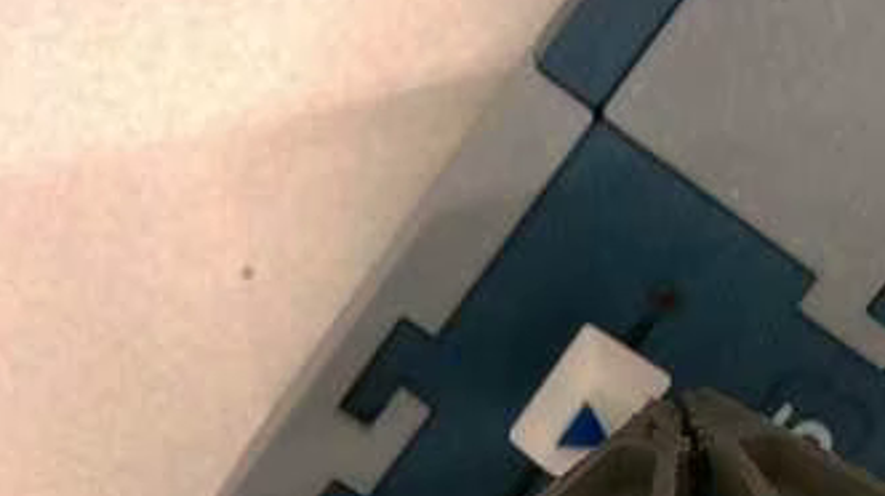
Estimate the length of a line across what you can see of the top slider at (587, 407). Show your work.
Real size ≈ 2.0 cm
Endpoints: (542, 467), (630, 350)
Apparent size = √((630 - 542)² + (467 - 350)²) = 146 px
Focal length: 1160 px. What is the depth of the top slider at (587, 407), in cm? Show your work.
Depth = focal length × real size / apparent size = 1160 × 2.0 / 146 = 15.9 cm
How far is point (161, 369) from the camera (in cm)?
24.6
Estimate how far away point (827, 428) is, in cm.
16.3
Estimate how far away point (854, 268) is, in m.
0.159
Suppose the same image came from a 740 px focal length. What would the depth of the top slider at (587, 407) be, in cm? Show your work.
Depth = focal length × real size / apparent size = 740 × 2.0 / 146 = 10.1 cm
